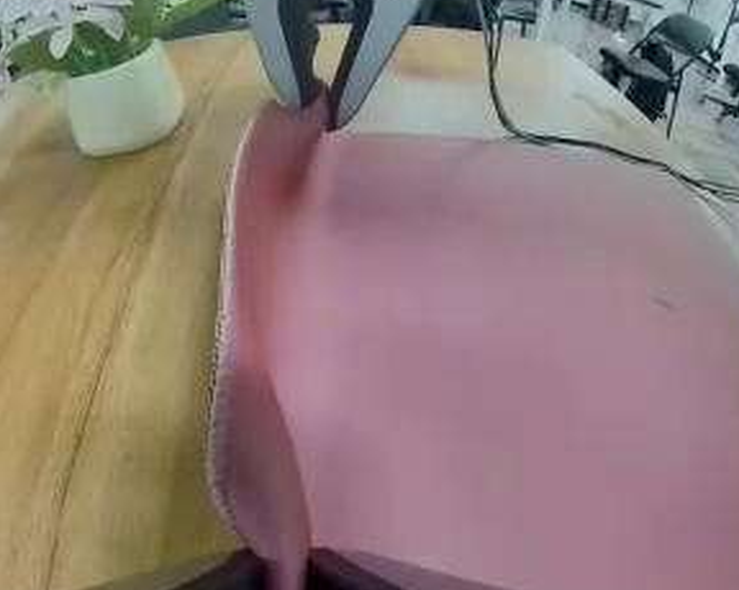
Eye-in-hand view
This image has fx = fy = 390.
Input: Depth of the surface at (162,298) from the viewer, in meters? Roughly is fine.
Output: Roughly 0.21 m.
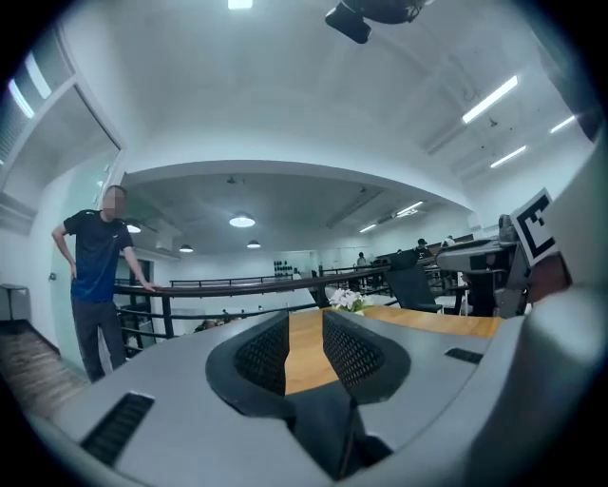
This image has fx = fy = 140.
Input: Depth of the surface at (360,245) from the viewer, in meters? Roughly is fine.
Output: Roughly 6.97 m.
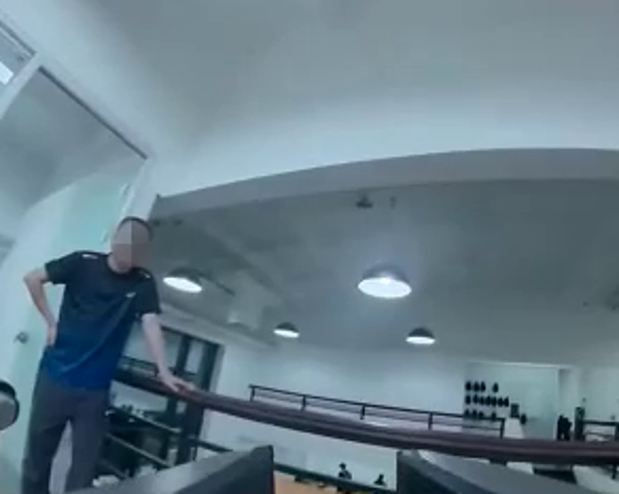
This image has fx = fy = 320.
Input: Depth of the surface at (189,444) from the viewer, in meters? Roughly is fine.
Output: Roughly 1.35 m.
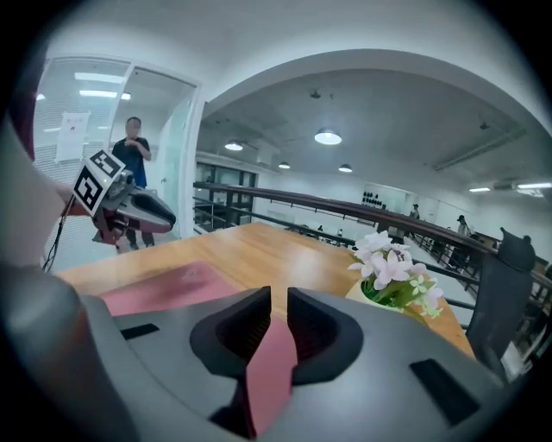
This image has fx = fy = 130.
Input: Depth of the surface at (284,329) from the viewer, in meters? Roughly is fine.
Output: Roughly 0.20 m.
